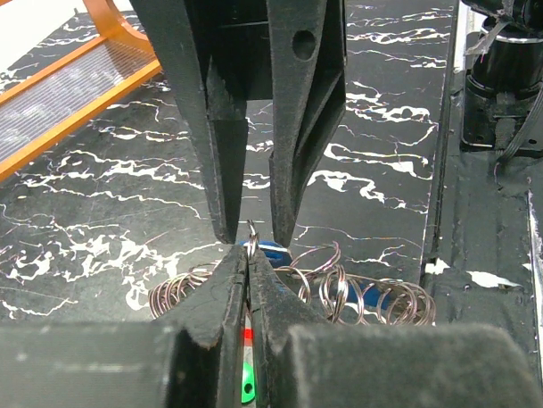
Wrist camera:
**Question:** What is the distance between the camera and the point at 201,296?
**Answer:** roughly 92 mm

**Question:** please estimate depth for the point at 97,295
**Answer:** roughly 312 mm

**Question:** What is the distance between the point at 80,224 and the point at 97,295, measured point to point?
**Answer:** roughly 90 mm

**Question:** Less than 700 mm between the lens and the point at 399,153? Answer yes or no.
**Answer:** yes

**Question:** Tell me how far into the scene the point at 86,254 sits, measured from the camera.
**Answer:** roughly 343 mm

